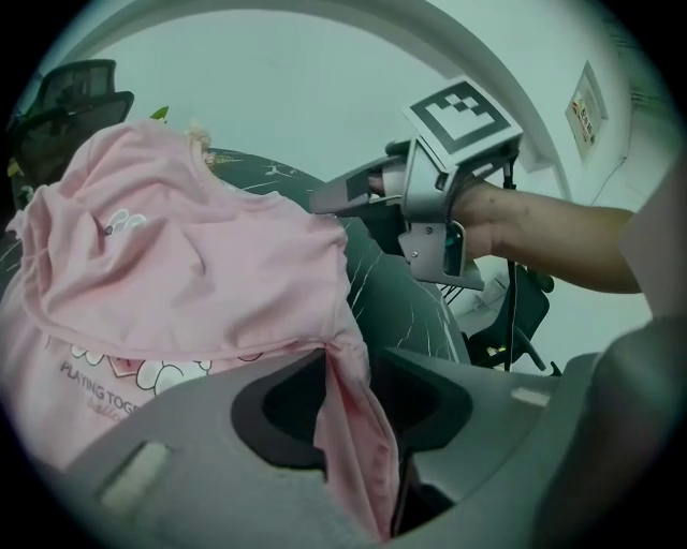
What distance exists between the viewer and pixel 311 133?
52.6 cm

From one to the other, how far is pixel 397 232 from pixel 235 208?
18.5 cm

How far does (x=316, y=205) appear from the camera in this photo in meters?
0.16

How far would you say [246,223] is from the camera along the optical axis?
0.15 metres

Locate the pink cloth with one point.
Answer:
[183, 257]

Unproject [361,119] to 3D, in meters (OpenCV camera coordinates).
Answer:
(0.057, -0.583, 0.494)

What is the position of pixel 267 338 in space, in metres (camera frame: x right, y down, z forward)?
(-0.055, 0.048, 0.102)

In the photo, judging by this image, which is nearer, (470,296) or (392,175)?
(392,175)

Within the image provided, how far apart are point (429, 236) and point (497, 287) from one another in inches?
55.29

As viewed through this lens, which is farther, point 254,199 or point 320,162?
point 320,162

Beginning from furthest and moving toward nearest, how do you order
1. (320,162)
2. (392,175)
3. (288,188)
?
1. (320,162)
2. (288,188)
3. (392,175)

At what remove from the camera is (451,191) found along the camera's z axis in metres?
0.09

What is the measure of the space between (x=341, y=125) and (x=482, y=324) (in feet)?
5.51

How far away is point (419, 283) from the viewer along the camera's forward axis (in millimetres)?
263

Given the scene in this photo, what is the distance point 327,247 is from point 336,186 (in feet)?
0.19

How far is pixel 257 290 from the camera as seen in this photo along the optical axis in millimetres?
110

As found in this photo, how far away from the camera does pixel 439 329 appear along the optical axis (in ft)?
0.66

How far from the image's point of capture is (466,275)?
111 mm
